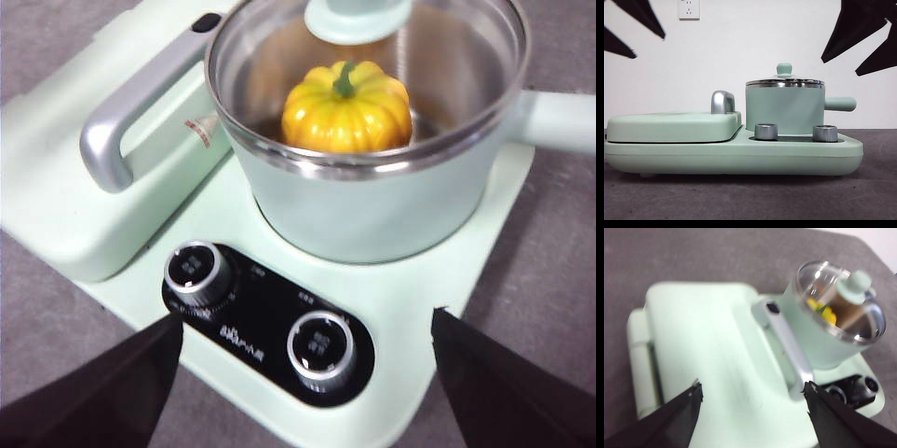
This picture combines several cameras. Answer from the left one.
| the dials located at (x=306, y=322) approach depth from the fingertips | 7.2 centimeters |
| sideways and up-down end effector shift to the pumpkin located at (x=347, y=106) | 2.3 centimeters to the right / 4.7 centimeters up |
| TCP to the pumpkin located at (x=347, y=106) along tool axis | 14.0 centimeters |
